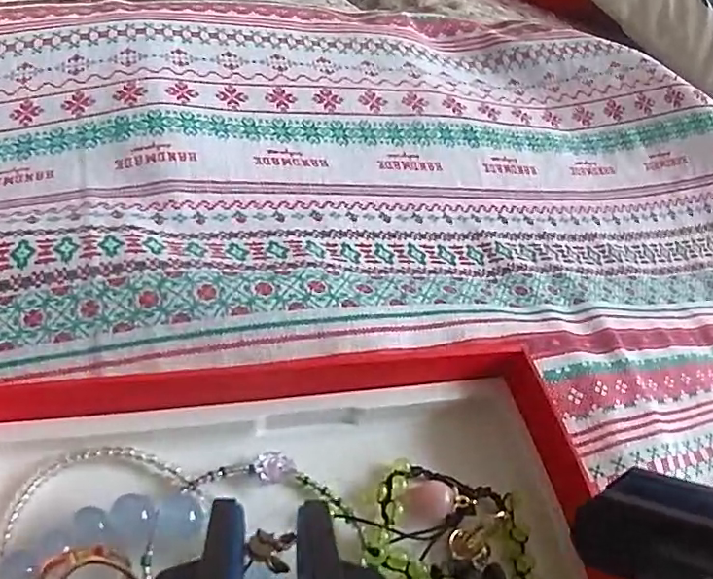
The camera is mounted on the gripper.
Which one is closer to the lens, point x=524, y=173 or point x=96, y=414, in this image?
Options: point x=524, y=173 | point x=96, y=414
point x=96, y=414
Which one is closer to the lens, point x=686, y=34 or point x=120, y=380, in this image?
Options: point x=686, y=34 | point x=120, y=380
point x=120, y=380
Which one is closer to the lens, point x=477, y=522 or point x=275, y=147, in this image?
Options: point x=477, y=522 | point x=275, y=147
point x=477, y=522
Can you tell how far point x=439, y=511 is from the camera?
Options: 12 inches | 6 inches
6 inches
